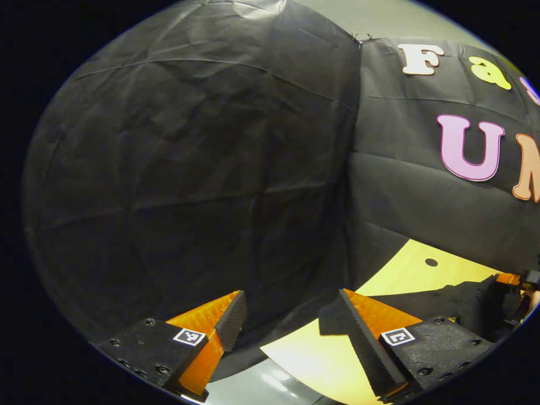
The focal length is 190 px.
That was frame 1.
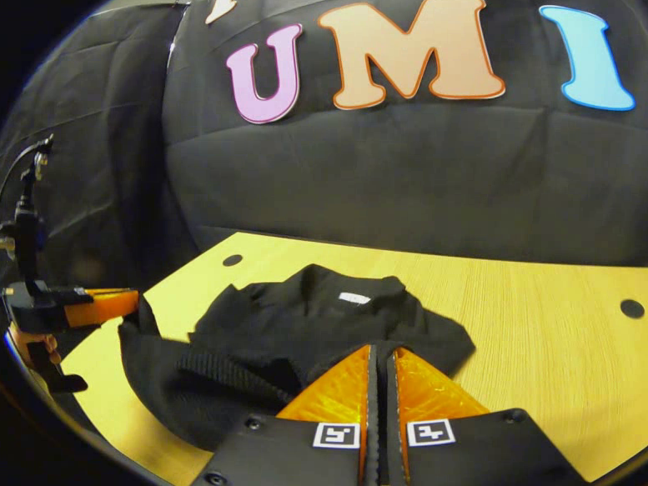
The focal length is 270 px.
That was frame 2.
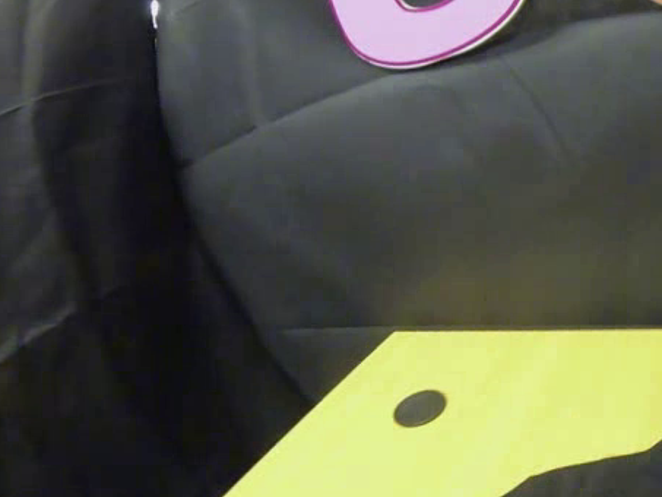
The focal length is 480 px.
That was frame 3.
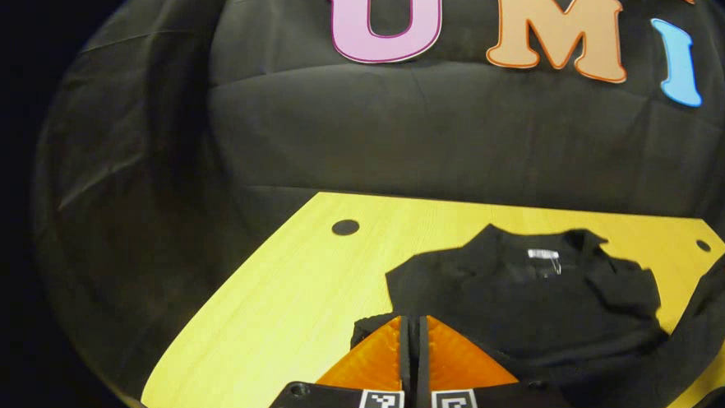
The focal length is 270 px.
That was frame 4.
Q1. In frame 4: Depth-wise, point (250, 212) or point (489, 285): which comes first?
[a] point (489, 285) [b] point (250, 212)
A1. [a]

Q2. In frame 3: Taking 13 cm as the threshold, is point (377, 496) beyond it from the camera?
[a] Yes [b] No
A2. [a]

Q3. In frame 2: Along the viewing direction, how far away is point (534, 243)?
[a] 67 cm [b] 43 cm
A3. [b]

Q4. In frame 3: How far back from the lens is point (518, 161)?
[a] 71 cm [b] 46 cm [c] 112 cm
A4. [b]

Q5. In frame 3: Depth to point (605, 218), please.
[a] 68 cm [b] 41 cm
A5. [b]

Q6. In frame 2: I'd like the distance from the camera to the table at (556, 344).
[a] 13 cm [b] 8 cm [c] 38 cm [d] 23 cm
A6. [d]

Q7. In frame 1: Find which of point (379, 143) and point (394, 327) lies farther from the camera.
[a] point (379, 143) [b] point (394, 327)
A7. [a]

